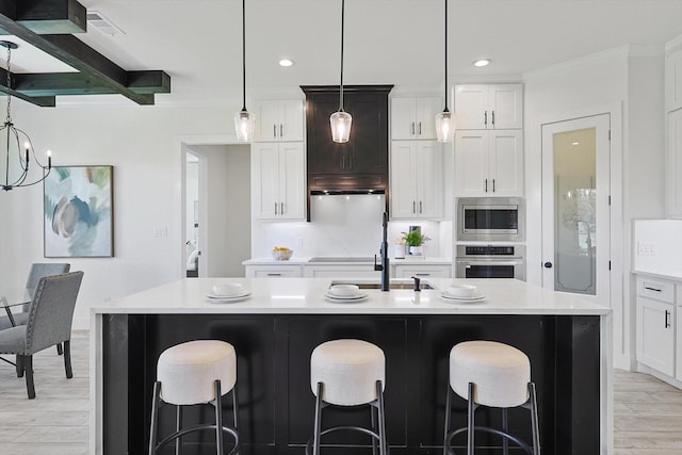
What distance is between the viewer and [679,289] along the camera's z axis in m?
3.08

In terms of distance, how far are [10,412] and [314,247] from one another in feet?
10.2

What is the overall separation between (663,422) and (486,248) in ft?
6.58

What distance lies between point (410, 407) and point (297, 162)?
3104 mm

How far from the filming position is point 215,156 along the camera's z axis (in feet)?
20.2

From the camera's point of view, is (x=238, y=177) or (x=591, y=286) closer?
(x=591, y=286)

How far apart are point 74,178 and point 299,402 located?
438cm

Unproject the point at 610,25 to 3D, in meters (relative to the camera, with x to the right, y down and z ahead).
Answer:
(2.09, -1.57, 3.16)

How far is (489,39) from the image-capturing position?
340 cm

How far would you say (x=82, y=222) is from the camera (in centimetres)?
495

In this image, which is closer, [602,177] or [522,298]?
[522,298]

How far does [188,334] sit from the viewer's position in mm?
2277

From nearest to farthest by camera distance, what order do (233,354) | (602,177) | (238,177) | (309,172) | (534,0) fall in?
1. (233,354)
2. (534,0)
3. (602,177)
4. (309,172)
5. (238,177)

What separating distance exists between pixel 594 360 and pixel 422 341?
0.83 m

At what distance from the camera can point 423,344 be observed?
2.21m

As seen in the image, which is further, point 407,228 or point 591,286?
point 407,228

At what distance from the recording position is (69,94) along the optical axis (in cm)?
421

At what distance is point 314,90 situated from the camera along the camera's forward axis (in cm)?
453

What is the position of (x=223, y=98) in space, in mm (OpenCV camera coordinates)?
(-1393, -1526, 4824)

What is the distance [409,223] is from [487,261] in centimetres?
103

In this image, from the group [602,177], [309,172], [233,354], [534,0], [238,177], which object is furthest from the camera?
[238,177]

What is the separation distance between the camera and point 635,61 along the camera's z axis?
356 cm

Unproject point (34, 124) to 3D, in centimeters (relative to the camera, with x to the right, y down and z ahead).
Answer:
(-377, -127, 502)
